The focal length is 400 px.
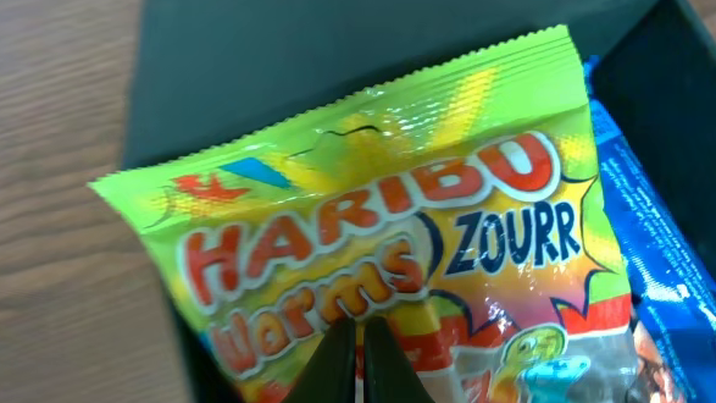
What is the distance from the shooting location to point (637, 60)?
0.150m

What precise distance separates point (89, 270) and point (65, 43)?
0.452 ft

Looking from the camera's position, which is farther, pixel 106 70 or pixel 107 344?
pixel 106 70

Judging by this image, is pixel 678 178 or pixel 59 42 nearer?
pixel 678 178

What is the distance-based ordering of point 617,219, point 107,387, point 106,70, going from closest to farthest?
point 617,219, point 107,387, point 106,70

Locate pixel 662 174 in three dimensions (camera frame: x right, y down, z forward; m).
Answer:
(0.123, -0.011, 0.158)

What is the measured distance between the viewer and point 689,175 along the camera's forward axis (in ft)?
0.484

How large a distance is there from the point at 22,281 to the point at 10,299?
0.011 m

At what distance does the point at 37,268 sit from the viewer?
0.207 meters

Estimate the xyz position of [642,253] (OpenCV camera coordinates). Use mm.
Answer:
(104, 19, 143)

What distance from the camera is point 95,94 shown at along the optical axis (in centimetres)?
22.5

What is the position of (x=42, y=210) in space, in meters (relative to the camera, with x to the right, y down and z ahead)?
(-0.172, 0.005, 0.213)

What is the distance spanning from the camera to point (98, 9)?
236 mm

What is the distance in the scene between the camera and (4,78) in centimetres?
23.1

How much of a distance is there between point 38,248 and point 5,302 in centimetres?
3.1

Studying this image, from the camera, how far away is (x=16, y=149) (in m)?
0.222

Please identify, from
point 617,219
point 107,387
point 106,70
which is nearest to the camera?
point 617,219

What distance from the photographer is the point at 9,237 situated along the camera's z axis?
0.694ft

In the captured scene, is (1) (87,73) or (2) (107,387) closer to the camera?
(2) (107,387)

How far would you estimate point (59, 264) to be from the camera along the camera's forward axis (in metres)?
0.207

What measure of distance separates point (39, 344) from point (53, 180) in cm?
8.6

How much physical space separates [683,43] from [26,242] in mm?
308

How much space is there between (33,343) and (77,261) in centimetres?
4.5
